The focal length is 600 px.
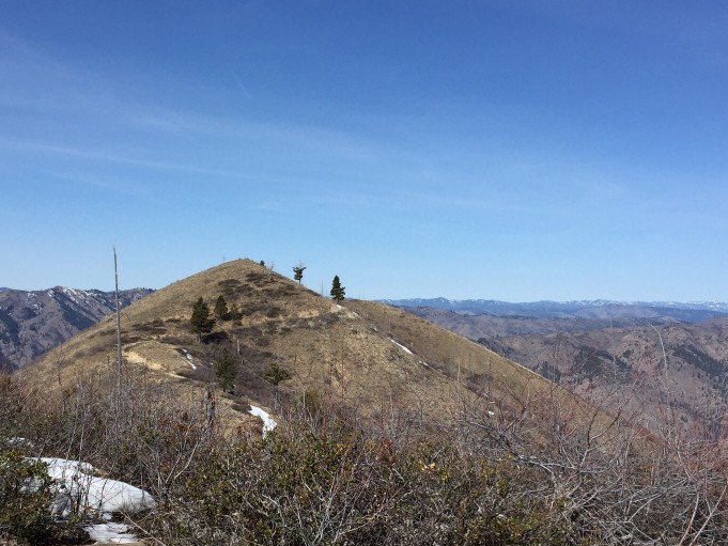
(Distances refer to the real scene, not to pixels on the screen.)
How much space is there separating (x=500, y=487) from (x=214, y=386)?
3229 centimetres

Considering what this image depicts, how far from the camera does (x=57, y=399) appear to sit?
518 inches

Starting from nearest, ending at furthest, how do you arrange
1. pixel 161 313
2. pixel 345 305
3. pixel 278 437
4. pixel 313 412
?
pixel 278 437 → pixel 313 412 → pixel 161 313 → pixel 345 305

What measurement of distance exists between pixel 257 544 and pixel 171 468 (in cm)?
329

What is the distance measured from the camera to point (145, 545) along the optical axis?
227 inches

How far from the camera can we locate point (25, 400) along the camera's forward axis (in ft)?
36.7

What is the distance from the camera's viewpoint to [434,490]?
200 inches

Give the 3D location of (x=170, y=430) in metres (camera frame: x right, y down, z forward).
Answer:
(-2.86, 2.32, 8.56)

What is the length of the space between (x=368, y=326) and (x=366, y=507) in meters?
59.4

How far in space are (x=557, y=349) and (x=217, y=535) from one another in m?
4.87

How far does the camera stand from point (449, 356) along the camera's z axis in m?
59.8

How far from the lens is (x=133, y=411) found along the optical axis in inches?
384

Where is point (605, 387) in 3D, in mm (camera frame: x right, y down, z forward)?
(2889, 1397, 7413)

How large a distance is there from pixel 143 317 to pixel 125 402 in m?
55.0

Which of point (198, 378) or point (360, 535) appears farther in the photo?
point (198, 378)

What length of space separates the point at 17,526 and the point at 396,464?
3807 mm

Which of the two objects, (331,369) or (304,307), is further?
(304,307)

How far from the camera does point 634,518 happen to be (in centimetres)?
615

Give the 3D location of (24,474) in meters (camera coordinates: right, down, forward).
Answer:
(-3.67, 2.18, 6.11)

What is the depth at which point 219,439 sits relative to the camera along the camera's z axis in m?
9.07

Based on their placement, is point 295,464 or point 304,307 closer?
point 295,464

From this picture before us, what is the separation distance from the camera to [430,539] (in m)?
4.71

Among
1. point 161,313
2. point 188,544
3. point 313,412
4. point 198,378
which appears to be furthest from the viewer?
point 161,313
